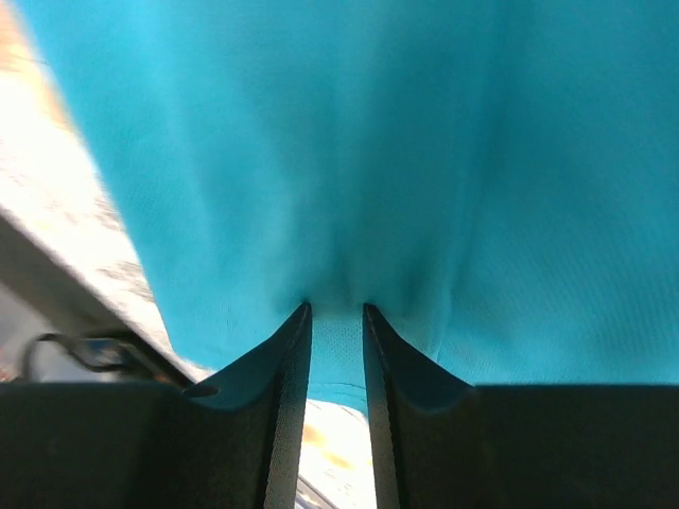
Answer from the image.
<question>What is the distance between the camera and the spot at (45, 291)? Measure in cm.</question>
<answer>Close to 29cm.</answer>
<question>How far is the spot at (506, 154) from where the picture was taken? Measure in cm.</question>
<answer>The depth is 9cm.</answer>
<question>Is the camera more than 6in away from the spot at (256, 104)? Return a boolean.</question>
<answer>false</answer>
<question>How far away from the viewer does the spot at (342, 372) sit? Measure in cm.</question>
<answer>It's about 18cm away.</answer>
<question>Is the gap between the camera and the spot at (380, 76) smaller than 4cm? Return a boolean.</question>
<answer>false</answer>
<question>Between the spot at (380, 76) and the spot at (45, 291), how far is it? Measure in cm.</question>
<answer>Estimated: 30cm.</answer>
